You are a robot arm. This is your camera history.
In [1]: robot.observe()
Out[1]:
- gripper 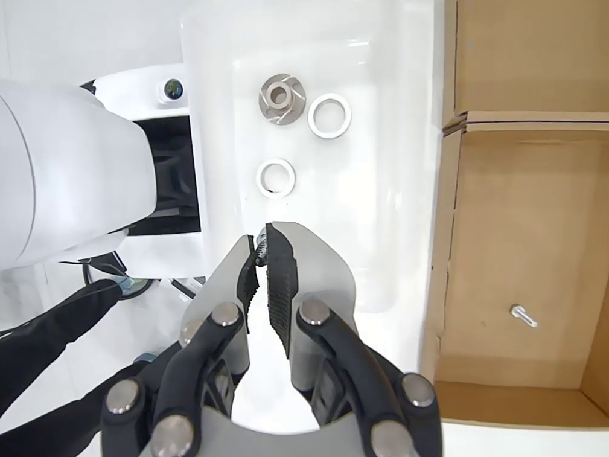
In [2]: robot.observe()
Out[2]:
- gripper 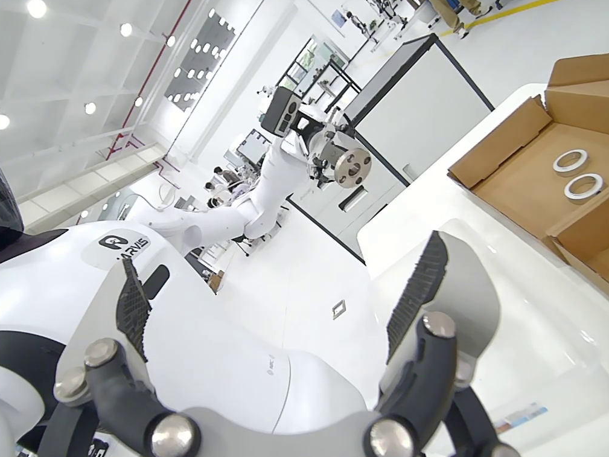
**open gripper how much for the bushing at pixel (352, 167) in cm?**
about 5.6 cm

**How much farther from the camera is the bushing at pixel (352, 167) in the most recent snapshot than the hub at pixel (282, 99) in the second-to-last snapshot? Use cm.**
6.2 cm

